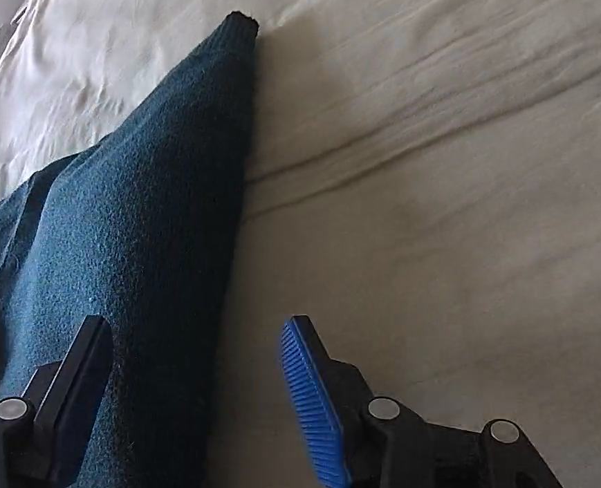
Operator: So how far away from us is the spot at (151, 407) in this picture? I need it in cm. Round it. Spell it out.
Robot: fourteen centimetres
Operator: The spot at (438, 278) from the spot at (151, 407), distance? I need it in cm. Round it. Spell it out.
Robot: eleven centimetres
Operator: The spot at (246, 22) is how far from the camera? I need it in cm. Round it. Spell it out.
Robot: twenty-four centimetres
